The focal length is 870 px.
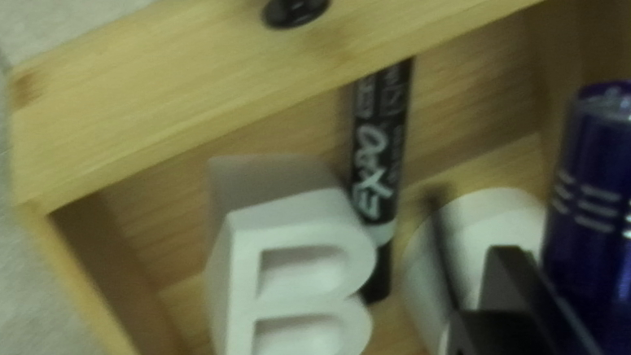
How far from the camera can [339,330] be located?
0.281m

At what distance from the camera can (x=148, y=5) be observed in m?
0.248

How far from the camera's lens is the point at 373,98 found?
0.246m

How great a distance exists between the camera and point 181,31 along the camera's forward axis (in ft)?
0.756

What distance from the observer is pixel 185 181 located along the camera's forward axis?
0.908ft

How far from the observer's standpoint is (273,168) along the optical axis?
27.8cm

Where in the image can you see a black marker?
[379,156]

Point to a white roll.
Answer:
(479, 245)

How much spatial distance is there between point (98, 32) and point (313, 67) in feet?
0.254

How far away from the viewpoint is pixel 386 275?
296 mm

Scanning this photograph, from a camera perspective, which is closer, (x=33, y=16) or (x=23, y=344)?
(x=33, y=16)

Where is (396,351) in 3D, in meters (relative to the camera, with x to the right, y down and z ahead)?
(0.032, 0.069, 0.345)

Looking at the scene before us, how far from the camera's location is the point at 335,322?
282 millimetres

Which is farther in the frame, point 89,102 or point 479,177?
point 479,177

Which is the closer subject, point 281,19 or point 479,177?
point 281,19

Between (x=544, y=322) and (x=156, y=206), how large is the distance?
0.170m

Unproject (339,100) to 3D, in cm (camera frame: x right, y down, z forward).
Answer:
(0.7, -2.3, 27.7)

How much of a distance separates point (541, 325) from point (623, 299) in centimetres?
1.9

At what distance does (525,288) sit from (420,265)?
16.9 cm

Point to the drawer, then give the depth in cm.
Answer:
(338,44), 20.3 cm
